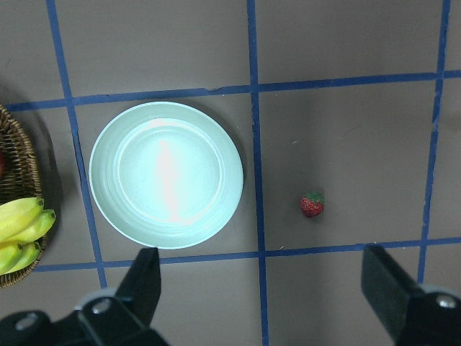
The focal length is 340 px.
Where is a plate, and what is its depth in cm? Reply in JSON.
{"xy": [167, 172], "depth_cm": 45.2}
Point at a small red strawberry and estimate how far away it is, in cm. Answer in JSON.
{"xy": [311, 203], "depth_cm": 44.8}
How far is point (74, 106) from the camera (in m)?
0.43
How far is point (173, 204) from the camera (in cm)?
46.3
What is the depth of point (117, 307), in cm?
9.9
